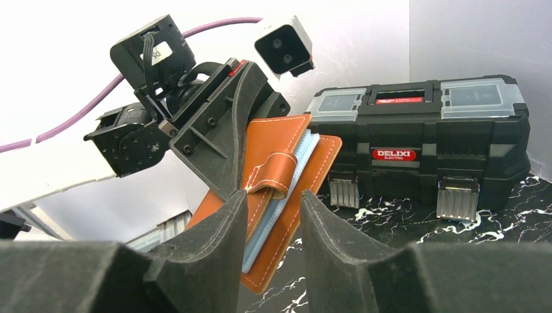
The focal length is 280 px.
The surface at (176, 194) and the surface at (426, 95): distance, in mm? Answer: approx 642 mm
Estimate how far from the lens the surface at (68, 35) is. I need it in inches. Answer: It's about 20.0 in away.
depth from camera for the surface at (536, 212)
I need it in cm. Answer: About 52.6 cm.
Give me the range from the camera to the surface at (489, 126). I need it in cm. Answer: Roughly 45.4 cm.
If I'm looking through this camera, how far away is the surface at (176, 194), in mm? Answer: Approximately 760 mm.
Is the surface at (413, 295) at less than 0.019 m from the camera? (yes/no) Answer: No.
